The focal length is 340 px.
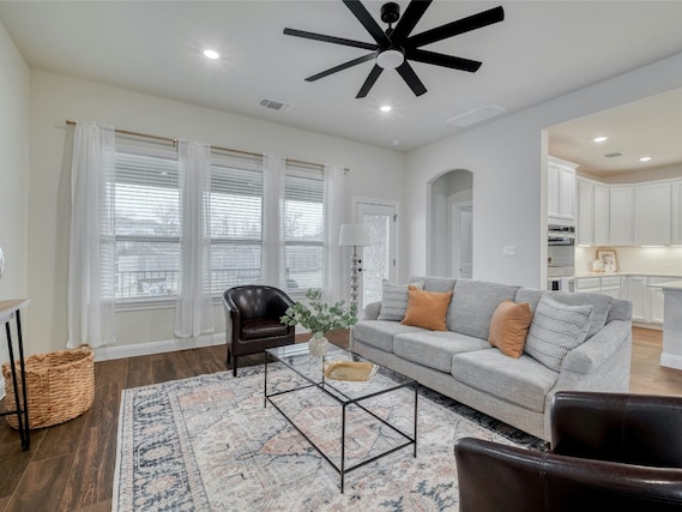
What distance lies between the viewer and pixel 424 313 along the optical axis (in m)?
3.21

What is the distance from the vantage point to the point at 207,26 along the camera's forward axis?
9.01 ft

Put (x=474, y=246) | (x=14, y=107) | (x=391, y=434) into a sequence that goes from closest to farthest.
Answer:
(x=391, y=434)
(x=14, y=107)
(x=474, y=246)

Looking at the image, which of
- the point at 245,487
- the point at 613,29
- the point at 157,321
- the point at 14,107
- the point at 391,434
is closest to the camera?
the point at 245,487

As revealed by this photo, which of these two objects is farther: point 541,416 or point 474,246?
point 474,246

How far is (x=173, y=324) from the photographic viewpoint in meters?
4.11

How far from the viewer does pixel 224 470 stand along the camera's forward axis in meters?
1.85

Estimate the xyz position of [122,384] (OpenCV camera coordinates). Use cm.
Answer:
(-194, 115, 308)

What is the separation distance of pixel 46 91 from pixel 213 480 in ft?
13.4

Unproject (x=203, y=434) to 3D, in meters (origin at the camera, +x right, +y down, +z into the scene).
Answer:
(-0.89, 1.15, 2.21)

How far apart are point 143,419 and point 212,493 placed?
1.06 meters

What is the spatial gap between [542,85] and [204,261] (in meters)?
4.32

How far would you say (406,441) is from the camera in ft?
6.77

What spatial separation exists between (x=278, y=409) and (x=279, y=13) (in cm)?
292

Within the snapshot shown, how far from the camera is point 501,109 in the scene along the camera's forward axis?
13.5 feet

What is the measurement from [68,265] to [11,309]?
1.98m

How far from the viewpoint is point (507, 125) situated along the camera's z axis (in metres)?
4.33

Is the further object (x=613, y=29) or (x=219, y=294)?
(x=219, y=294)

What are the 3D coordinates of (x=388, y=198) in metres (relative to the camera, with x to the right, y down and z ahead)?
(0.85, -1.01, 5.88)

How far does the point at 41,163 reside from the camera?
3.53 meters

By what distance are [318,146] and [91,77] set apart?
2733 millimetres

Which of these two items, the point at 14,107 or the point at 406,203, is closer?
the point at 14,107

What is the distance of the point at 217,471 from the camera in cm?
184
